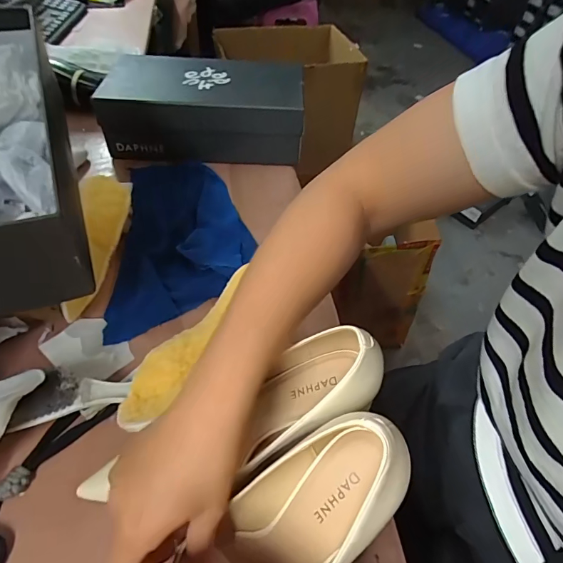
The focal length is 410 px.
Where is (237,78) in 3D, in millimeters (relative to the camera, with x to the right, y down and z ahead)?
(-69, -317, 634)

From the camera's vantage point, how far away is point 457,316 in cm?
142.4

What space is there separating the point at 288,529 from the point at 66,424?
0.213m

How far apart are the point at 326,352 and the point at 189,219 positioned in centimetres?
29.6

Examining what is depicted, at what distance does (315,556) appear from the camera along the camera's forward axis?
9.96 inches

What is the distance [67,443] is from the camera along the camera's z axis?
0.348 metres

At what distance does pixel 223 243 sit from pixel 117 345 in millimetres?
174

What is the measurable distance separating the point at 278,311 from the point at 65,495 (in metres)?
0.231

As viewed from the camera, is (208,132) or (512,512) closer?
(512,512)

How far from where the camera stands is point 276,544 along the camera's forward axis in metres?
0.273

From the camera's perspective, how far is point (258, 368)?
27.2cm

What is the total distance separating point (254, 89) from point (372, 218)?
0.395 metres

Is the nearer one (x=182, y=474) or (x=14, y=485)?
(x=182, y=474)

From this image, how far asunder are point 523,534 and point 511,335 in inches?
6.62

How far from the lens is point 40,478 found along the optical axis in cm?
33.0

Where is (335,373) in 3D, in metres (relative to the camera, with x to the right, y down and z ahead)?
(0.041, 0.070, 0.312)

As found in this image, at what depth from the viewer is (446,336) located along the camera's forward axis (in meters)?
1.364

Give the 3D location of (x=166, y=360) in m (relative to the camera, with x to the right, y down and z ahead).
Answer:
(-0.105, 0.072, 0.368)

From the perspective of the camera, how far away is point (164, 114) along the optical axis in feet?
1.930

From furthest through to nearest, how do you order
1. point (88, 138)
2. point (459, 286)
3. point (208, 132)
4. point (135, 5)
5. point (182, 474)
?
1. point (459, 286)
2. point (135, 5)
3. point (88, 138)
4. point (208, 132)
5. point (182, 474)

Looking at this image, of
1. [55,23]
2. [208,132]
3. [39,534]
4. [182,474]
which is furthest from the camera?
[55,23]

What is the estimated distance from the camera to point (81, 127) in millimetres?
708

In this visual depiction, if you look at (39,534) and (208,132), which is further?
(208,132)
